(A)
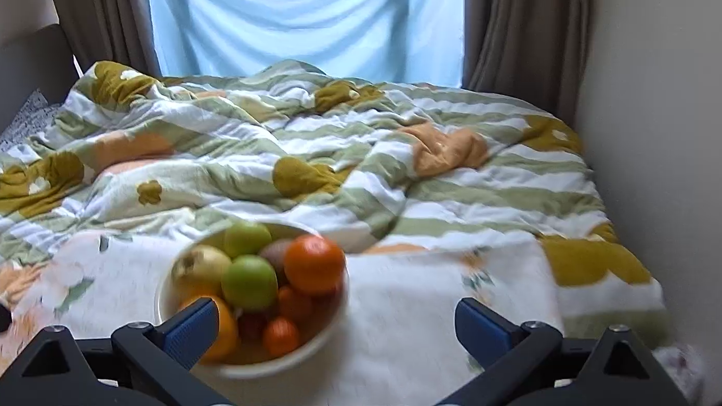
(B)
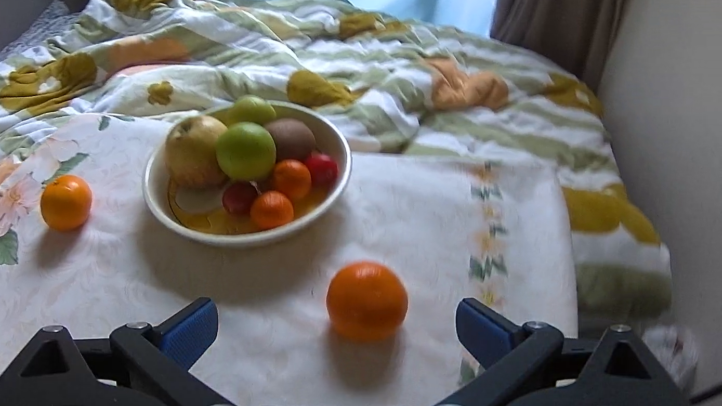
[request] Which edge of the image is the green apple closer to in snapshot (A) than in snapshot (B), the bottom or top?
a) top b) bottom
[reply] b
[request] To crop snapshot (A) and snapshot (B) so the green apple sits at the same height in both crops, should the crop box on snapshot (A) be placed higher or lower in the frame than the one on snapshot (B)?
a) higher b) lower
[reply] b
